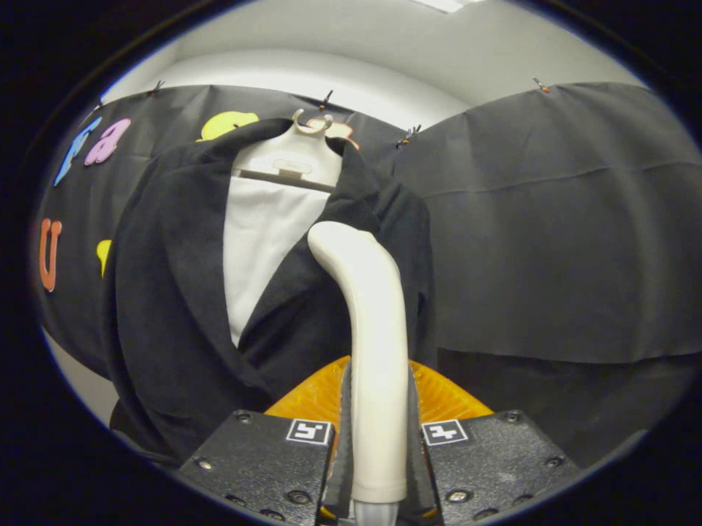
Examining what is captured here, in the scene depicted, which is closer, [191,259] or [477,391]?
[191,259]

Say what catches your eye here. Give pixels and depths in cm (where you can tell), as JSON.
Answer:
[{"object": "steamer", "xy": [376, 343], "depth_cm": 11.7}, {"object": "jacket", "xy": [179, 292]}]

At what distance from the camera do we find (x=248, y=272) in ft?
0.68

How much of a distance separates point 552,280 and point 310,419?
1.356 ft

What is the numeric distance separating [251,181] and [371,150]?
0.70 meters

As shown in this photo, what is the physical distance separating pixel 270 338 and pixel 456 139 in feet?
2.35

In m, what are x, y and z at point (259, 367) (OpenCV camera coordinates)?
(-0.089, 0.111, 0.188)

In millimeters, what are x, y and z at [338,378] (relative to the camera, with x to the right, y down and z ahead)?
(-9, 71, 112)

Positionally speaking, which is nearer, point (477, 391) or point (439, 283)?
point (477, 391)

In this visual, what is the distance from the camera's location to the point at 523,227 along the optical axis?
348mm

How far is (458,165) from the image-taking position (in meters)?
0.53

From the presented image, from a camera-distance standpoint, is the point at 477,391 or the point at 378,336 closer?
the point at 378,336

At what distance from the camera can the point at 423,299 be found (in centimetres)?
26.7

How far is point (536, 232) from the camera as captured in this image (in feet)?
1.06

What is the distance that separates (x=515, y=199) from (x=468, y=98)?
1.85 metres

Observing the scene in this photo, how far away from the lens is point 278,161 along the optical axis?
244 millimetres

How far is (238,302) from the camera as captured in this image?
0.644 feet

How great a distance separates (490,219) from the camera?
416 millimetres
